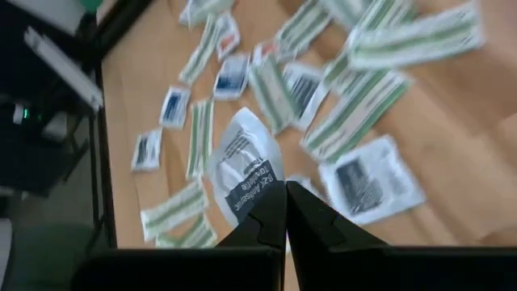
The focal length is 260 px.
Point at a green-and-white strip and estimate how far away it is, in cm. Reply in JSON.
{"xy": [202, 109], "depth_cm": 29.9}
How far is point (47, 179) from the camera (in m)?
2.422
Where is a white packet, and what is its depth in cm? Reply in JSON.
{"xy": [370, 183], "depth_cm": 18.1}
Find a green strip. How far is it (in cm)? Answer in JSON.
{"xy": [325, 133], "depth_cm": 20.8}
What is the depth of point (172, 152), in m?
0.308
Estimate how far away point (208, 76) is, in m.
0.310
